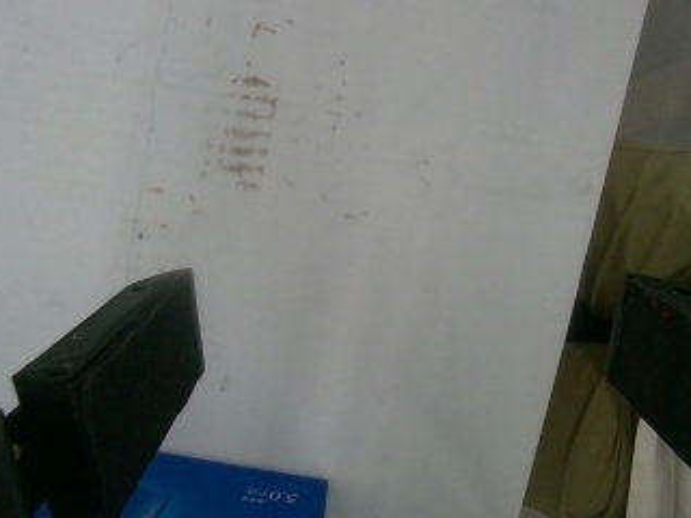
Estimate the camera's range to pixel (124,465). 7.0 centimetres
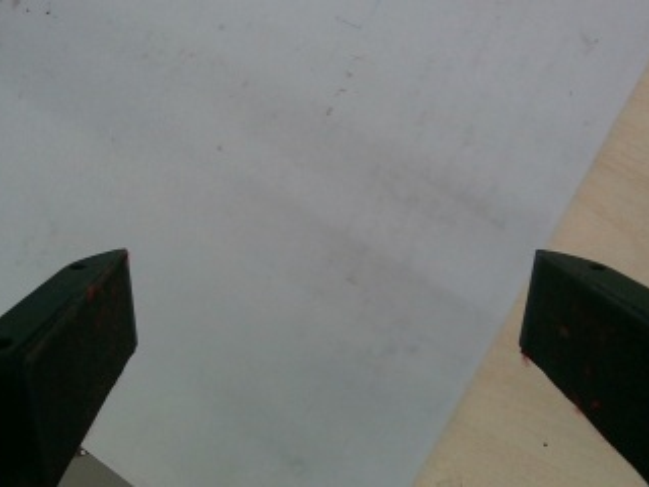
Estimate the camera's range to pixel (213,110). 21.6 centimetres
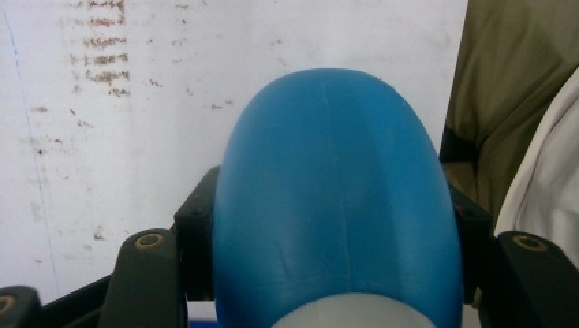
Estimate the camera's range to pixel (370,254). 6.3 centimetres
